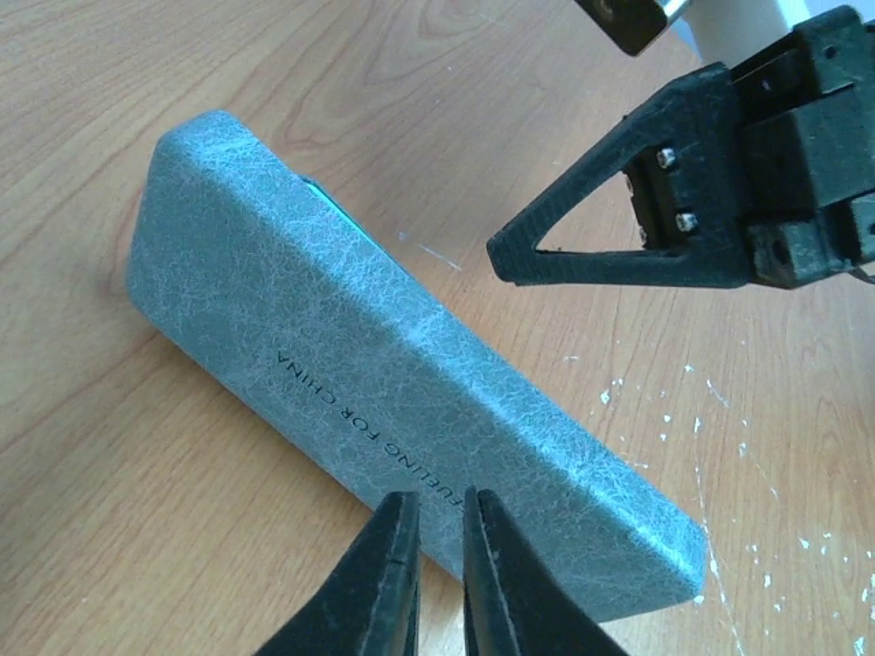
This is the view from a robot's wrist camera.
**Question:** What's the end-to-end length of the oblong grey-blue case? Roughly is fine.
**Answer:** roughly 154 millimeters

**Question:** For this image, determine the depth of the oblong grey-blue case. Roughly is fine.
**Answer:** roughly 118 millimeters

